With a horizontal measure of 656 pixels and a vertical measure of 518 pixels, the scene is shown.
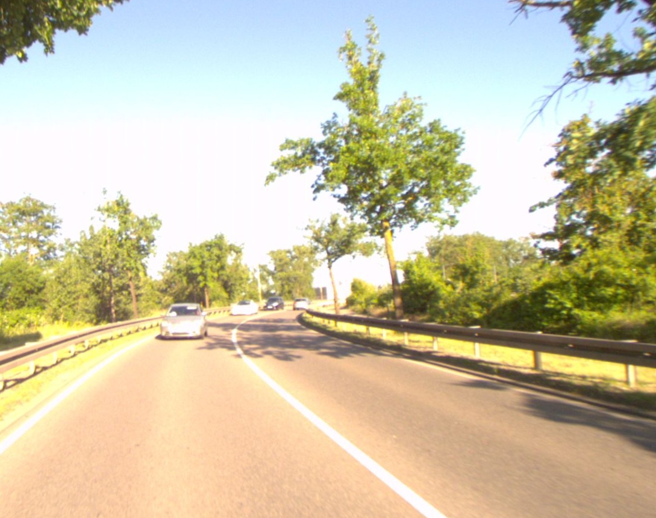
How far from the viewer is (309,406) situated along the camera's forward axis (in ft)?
27.8

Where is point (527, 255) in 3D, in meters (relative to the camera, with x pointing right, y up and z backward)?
(6.00, 0.02, -21.16)

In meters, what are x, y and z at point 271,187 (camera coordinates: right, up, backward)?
(-2.21, 2.58, -20.34)

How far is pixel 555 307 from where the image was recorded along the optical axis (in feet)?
56.4

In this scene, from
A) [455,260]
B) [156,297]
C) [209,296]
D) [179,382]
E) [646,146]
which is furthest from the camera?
[209,296]

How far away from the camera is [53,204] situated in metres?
49.9

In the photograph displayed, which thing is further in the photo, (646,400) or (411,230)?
(411,230)

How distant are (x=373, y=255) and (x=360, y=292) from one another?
22727 millimetres

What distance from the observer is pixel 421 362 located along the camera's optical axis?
45.1 ft

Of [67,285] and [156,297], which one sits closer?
[67,285]

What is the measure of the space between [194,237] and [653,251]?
47.3m

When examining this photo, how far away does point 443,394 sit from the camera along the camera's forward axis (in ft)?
32.7

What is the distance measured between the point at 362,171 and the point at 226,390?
1093 cm

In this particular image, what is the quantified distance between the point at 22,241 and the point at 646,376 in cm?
5160

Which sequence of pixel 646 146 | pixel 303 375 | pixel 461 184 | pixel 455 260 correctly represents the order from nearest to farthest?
pixel 646 146 < pixel 303 375 < pixel 461 184 < pixel 455 260

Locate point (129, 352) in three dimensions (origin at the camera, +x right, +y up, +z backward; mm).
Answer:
(-6219, -2927, -16338)

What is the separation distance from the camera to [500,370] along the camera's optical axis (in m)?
11.9

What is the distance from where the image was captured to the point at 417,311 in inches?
1131

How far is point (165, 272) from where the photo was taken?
7346cm

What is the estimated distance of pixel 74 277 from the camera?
36.4m

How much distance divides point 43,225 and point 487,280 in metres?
38.0

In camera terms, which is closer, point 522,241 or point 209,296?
point 522,241

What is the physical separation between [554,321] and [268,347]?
25.9 ft
